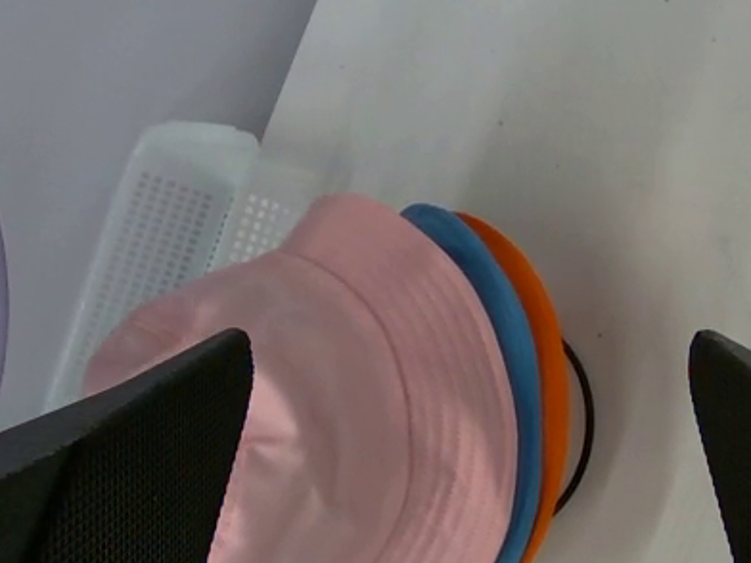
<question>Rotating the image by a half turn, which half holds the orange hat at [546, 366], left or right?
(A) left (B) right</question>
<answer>A</answer>
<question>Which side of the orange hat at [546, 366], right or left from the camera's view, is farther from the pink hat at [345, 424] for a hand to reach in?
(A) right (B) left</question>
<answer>A</answer>
